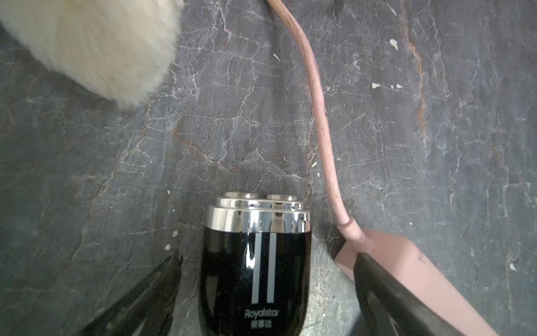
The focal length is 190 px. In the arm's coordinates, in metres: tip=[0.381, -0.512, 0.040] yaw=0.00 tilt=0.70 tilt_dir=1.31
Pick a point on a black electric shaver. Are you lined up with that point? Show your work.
Black electric shaver: at (254, 274)
Going straight down, the gripper lands at: (267, 266)
Error right in the picture ≈ -0.009 m
Error up in the picture ≈ 0.003 m
Picture right, in the arm's axes = (cos(yaw), sin(yaw)) = (cos(0.00), sin(0.00)) = (1.000, 0.000)
Picture up, in the arm's axes = (-sin(yaw), cos(yaw)) = (0.000, 1.000)
Move = error right × picture right + error up × picture up = -0.009 × (1.000, 0.000) + 0.003 × (0.000, 1.000) = (-0.009, 0.003) m
Target = tip + move = (0.381, -0.512) + (-0.009, 0.003) = (0.372, -0.509) m
Distance to move = √((-0.009)² + 0.003²) = 0.009 m
Lined up (within 0.02 m)? 0.009 < 0.02, so yes
